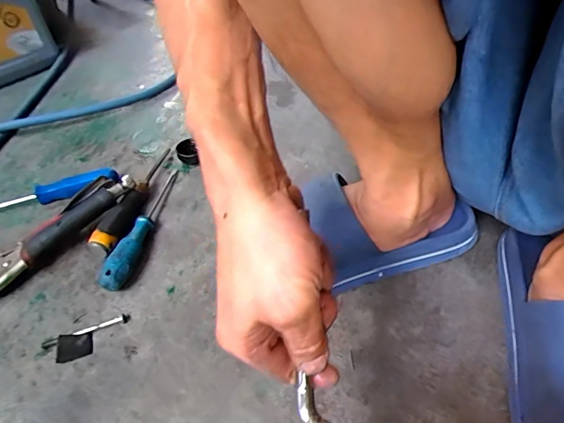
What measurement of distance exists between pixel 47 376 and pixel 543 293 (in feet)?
1.39

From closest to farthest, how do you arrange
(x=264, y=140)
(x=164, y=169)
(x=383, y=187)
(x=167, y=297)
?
(x=264, y=140), (x=383, y=187), (x=167, y=297), (x=164, y=169)

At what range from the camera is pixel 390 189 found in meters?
0.34

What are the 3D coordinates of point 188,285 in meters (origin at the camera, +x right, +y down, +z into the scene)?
(-0.098, 0.078, 0.437)

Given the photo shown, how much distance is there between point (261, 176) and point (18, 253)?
13.98 inches

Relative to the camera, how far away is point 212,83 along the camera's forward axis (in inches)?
9.95

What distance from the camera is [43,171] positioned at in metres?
0.60

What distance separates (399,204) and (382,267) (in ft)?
0.27

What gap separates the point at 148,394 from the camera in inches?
14.07

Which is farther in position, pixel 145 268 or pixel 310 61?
pixel 145 268

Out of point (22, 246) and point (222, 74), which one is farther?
point (22, 246)

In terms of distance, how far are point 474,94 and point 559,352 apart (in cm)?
20.1

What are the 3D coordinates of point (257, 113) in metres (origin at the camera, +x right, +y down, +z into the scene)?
(-0.016, -0.063, 0.265)

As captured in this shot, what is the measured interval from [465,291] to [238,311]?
0.903ft

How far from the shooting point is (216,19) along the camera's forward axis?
27.2cm

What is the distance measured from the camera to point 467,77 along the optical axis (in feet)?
0.72

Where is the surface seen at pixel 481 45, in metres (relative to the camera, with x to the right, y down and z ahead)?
(0.099, -0.082, 0.199)

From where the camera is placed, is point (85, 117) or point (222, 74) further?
point (85, 117)

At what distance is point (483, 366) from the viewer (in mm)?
344

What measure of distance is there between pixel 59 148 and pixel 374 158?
522 mm

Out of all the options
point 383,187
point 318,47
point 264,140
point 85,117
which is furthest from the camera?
point 85,117

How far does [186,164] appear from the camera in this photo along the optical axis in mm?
581

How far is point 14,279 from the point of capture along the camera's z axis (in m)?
0.44
